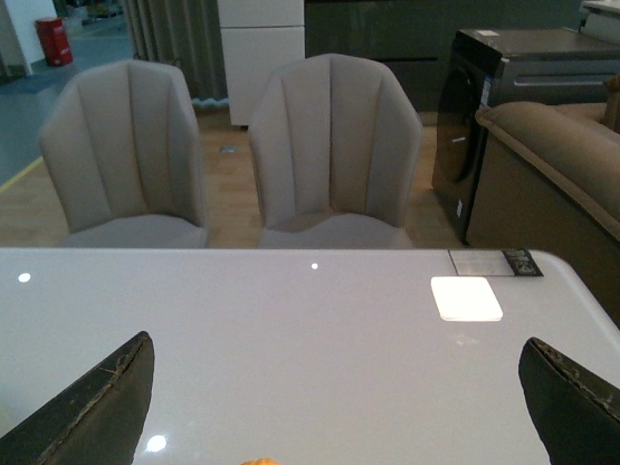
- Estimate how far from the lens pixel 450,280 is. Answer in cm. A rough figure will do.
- 71cm
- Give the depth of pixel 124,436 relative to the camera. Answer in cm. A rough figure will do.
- 8cm
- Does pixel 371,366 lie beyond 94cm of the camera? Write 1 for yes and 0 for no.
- 0
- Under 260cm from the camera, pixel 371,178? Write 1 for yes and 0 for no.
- 1
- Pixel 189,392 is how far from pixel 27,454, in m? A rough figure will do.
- 0.49m
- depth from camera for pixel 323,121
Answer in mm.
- 1222mm
